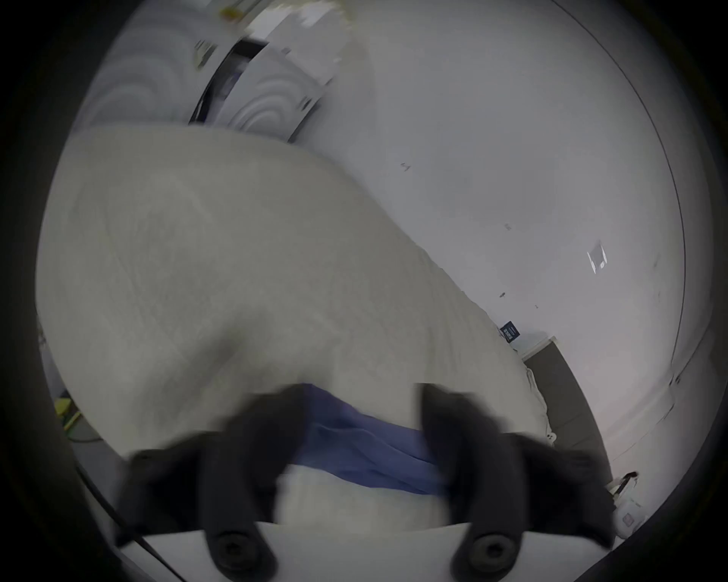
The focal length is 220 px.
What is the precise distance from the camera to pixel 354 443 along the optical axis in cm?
18.6

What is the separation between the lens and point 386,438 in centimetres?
21.2

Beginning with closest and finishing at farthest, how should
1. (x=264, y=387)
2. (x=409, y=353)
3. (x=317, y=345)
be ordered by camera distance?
(x=264, y=387), (x=317, y=345), (x=409, y=353)

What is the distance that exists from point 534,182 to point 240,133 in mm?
1416

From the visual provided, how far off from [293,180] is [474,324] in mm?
868

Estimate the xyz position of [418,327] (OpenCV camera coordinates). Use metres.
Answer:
(0.113, 0.077, 0.442)

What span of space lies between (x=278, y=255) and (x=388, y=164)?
1.01 metres

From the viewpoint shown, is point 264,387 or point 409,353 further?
point 409,353

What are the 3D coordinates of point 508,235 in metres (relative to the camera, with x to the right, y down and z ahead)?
(0.841, -0.327, 1.054)

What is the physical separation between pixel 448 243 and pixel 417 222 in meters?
0.22

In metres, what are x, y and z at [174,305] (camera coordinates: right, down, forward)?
(-0.178, 0.013, 0.151)

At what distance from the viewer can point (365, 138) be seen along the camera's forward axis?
99.1 cm

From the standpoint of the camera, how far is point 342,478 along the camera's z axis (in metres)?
0.16

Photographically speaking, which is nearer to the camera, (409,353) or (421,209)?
(409,353)

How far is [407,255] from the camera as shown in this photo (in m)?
0.76

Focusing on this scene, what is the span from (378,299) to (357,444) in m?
0.26

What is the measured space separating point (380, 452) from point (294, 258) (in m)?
0.28

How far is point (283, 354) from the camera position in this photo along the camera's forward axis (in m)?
0.21

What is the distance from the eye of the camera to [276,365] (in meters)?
0.20

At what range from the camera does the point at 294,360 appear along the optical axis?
212mm

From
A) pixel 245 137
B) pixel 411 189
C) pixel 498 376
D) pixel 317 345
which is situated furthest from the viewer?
pixel 411 189

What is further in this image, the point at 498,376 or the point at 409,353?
the point at 498,376

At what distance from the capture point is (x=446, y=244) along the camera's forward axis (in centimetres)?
116.8
